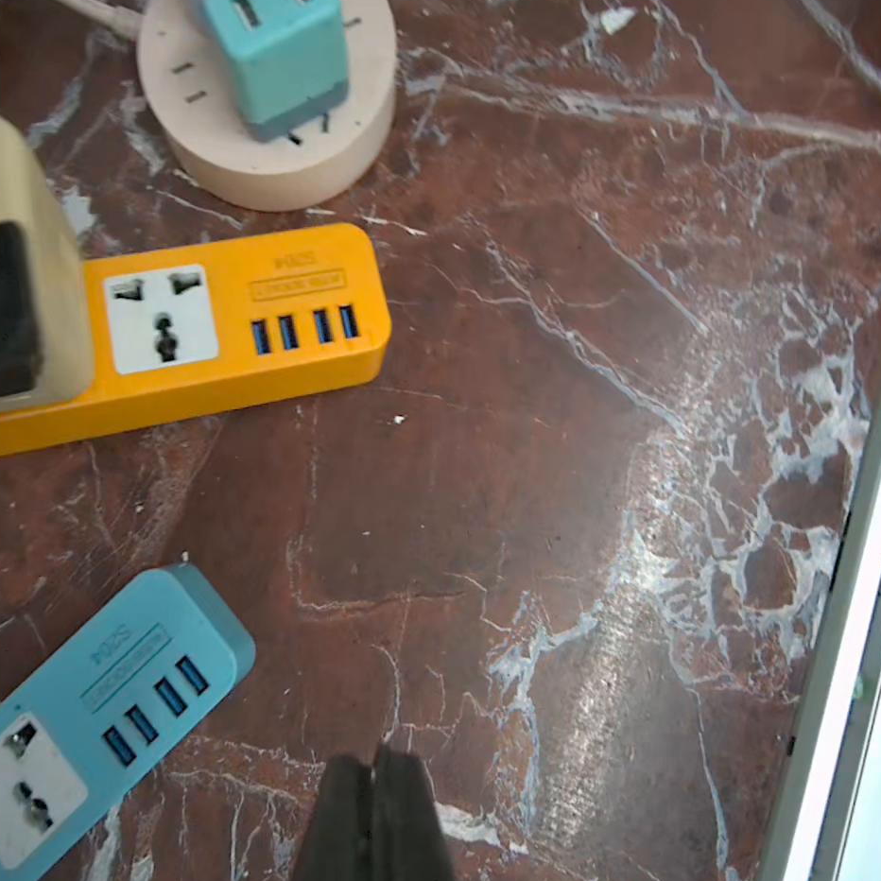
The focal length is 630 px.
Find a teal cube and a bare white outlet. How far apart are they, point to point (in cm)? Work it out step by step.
Teal cube: at (275, 8), depth: about 19.8 cm
Bare white outlet: at (16, 792), depth: about 21.0 cm
Offset across the image: about 25.1 cm
Depth offset = 21.0 - 19.8 = 1.2 cm
Distance = sqrt(offset across the image^2 + depth offset^2) = sqrt(25.1^2 + 1.2^2) = 25.1 cm
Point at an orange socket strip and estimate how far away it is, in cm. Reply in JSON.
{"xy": [294, 311], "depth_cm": 22.5}
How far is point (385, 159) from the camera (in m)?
0.273
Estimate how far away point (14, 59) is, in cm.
27.8
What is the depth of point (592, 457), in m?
0.255
